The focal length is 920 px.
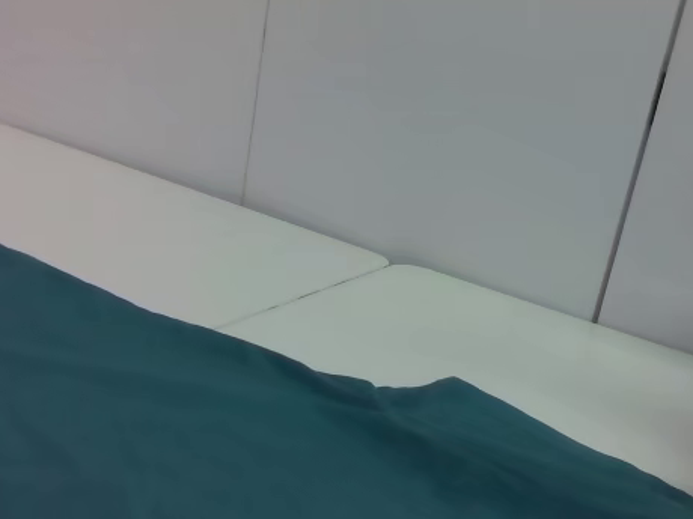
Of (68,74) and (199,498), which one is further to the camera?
(68,74)

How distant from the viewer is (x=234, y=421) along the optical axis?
49.3cm

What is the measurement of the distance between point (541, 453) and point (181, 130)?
0.608m

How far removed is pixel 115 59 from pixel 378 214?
353mm

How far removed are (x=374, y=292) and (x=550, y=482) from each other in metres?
0.317

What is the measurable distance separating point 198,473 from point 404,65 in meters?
0.523

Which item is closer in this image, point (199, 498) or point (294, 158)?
point (199, 498)

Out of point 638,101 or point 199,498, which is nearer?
point 199,498

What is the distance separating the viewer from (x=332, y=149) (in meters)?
0.911

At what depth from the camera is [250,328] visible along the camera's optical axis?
0.640 metres

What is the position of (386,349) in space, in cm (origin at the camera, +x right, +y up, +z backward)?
(2.8, -6.5, -65.0)

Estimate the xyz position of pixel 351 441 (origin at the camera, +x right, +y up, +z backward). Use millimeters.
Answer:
(3, -99, -492)

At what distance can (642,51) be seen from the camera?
2.476 ft

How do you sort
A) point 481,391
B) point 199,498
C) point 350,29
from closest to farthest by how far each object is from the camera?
point 199,498 < point 481,391 < point 350,29

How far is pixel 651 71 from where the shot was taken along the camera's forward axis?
29.68 inches

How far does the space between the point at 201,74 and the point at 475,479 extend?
24.60 inches

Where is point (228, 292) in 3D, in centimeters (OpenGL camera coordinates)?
(-9.0, -2.5, -70.2)

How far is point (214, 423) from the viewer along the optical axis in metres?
0.487

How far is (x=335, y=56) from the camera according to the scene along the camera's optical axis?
0.892 metres

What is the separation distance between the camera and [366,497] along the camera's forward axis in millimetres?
442

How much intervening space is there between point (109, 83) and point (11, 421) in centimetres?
64.6

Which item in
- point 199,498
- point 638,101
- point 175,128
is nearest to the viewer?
point 199,498

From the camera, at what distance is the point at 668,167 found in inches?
29.90
